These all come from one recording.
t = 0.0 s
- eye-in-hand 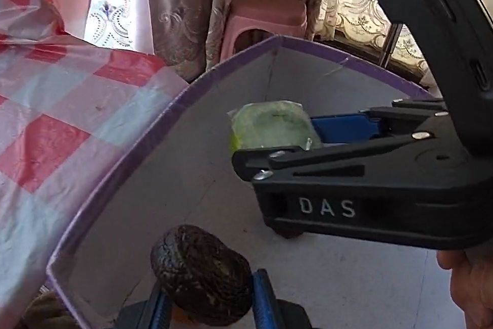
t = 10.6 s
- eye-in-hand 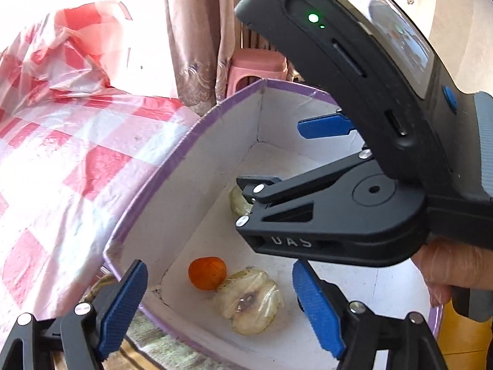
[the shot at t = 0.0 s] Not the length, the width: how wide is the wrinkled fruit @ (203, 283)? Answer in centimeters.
~2.9 cm
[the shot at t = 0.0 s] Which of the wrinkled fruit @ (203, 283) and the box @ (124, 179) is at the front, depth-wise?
the wrinkled fruit
